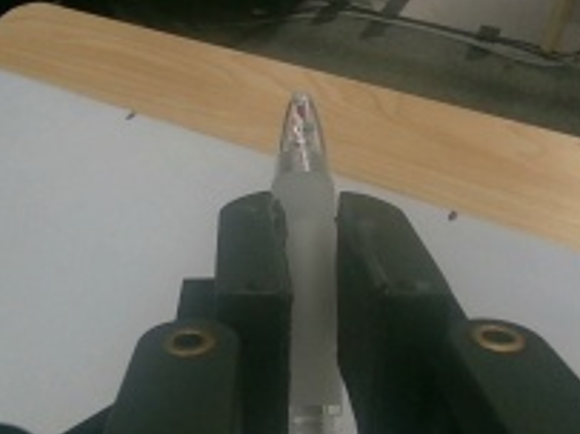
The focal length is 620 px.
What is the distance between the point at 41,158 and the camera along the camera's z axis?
36.2 cm

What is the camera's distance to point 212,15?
164.7cm

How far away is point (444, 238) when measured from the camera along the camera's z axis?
30.6 cm

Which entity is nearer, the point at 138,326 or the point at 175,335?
the point at 175,335

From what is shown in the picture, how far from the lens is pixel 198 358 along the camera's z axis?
0.229ft

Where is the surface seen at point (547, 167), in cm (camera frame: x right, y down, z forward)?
(14.6, -2.8, 36.2)

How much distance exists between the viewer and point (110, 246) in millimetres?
315

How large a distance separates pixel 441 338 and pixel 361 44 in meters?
1.601

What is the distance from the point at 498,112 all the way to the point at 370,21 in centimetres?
46.3

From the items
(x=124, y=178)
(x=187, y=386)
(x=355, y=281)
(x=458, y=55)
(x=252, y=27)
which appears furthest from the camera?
(x=252, y=27)

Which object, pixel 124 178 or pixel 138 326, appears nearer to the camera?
pixel 138 326

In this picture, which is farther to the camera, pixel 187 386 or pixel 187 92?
pixel 187 92

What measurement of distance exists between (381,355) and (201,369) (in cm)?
2.4

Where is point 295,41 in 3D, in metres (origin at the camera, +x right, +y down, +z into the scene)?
(0.013, -0.451, 1.627)

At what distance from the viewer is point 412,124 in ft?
1.287

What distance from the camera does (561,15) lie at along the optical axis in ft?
4.920

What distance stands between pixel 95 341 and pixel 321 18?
1.540 m

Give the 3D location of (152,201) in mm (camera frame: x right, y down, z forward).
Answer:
(-74, -8, 334)

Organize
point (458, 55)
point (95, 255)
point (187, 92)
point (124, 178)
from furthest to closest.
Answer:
point (458, 55), point (187, 92), point (124, 178), point (95, 255)

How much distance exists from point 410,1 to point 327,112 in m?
1.451

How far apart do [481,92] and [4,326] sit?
4.390 feet

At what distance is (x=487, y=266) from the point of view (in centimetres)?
29.4

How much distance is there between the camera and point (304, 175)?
0.102 m
